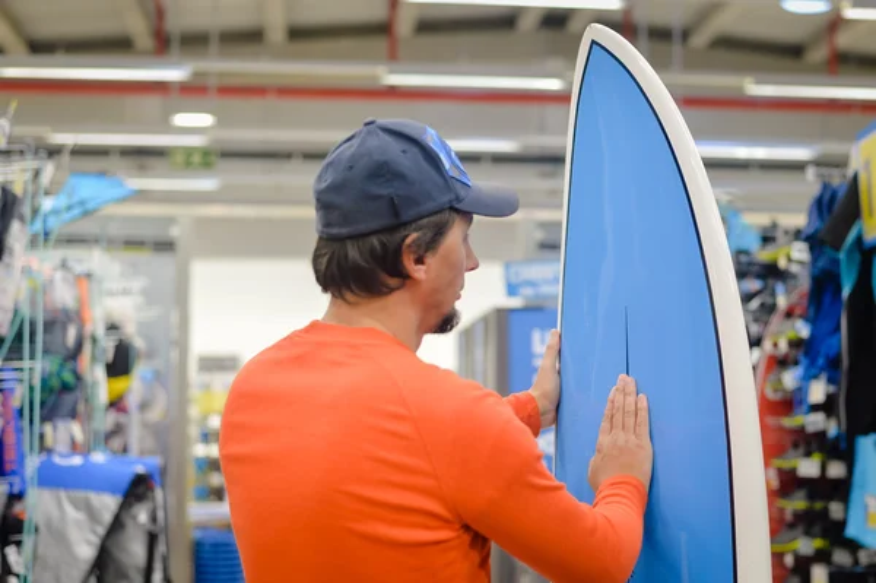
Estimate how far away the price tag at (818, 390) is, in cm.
468.0
